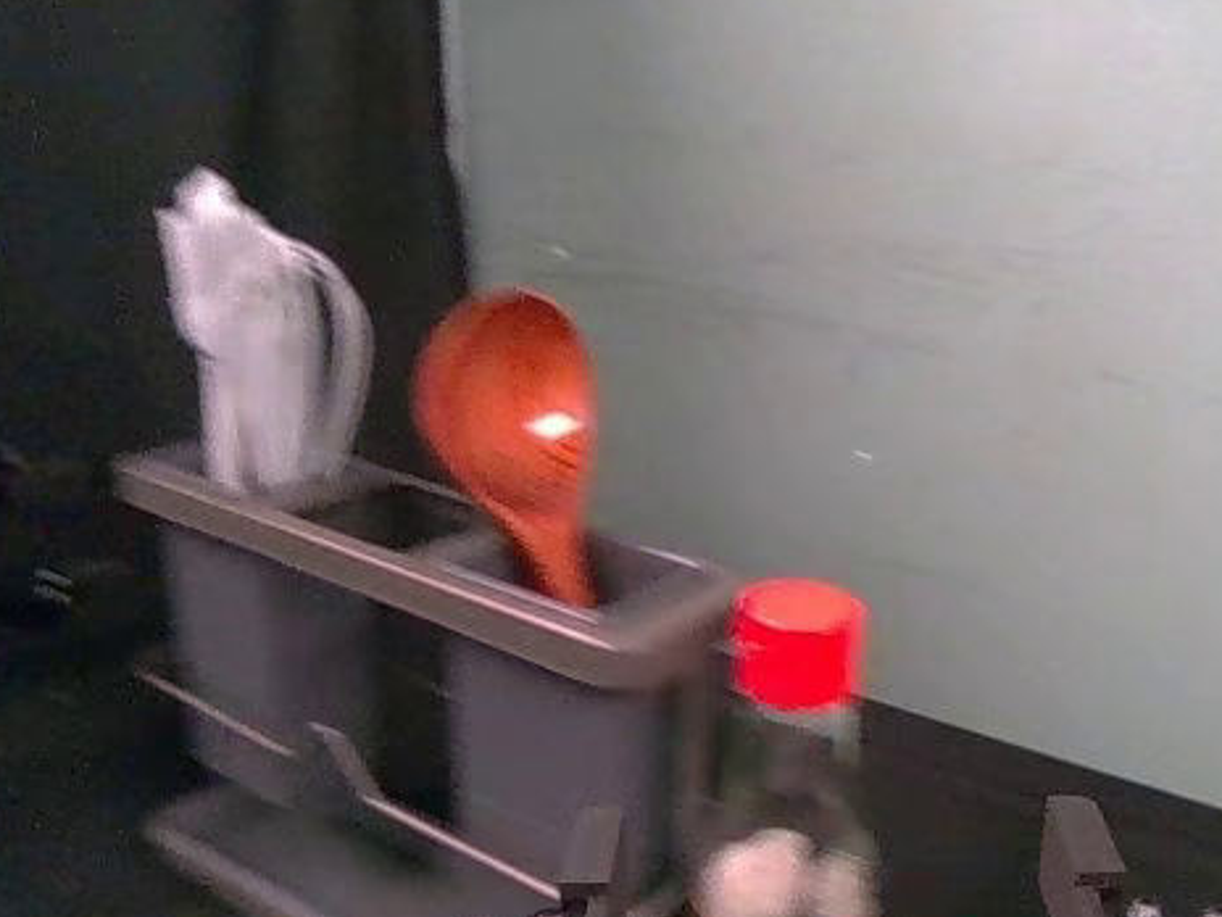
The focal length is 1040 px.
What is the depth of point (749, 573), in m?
0.943
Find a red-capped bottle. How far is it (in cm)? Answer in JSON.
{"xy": [786, 870], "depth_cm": 25.9}
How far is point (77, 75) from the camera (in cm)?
78.6
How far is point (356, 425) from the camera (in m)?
1.020
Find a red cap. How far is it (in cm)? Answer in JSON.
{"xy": [799, 628], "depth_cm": 24.5}
